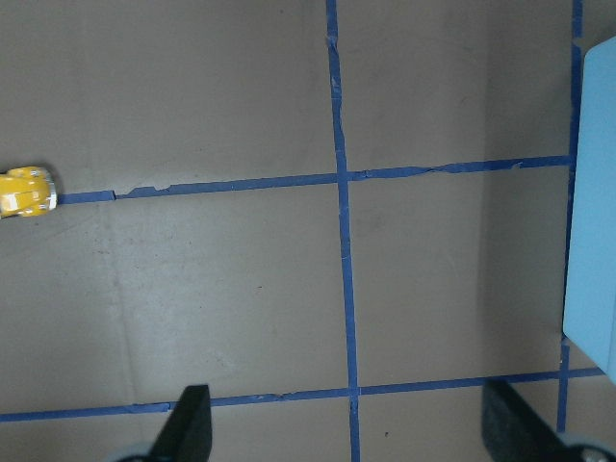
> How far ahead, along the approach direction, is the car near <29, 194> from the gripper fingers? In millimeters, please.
277
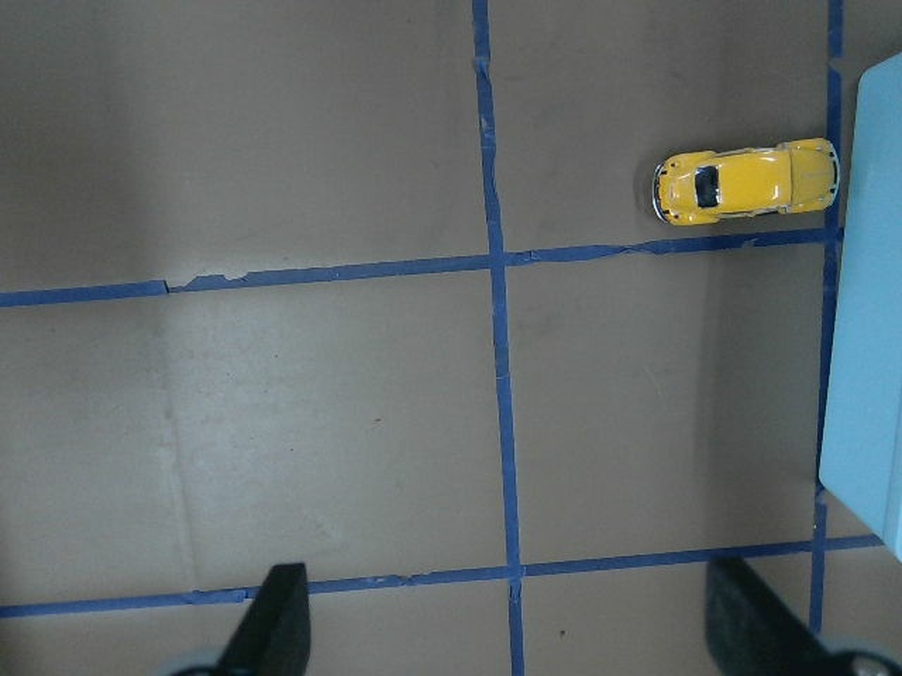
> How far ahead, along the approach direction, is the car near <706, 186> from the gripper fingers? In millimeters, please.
279
